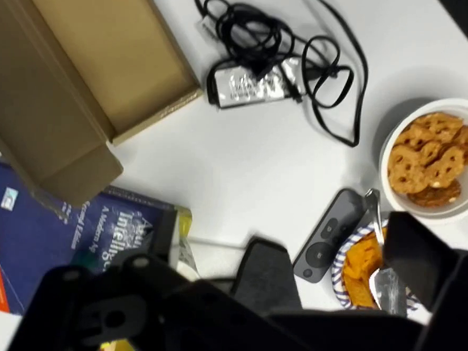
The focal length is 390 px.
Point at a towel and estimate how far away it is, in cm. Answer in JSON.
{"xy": [265, 280], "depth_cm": 52.0}
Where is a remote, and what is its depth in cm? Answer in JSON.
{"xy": [325, 235], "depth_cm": 52.5}
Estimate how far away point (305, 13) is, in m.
0.47
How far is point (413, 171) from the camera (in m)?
0.49
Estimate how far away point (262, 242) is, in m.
0.52
